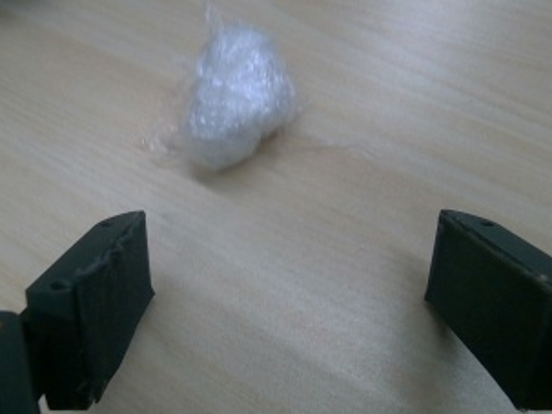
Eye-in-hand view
(1) Is it the case that the point at column 385, row 208 is closer to the camera than the point at column 372, row 378? Return a boolean.
Solution: False
(2) Is it the case that the point at column 17, row 72 is closer to the camera than the point at column 381, row 303? Return a boolean.
Solution: False
(3) Is it the case that the point at column 143, row 61 is closer to the camera than the point at column 212, row 177? Return a boolean.
Solution: False
(4) Not the pixel distance, the real one: how far is the point at column 143, row 61 from the point at column 17, row 72? Reply in plain English.
Solution: ~4.9 cm
(5) Give the 3D distance separating the point at column 381, row 303 and the point at column 212, row 177. Reply in plain English.
Solution: The distance is about 6.3 cm.
(6) Give the depth of the point at column 416, row 119 relative to the camera. Reply in plain English.
Solution: I'd estimate 14.3 cm.
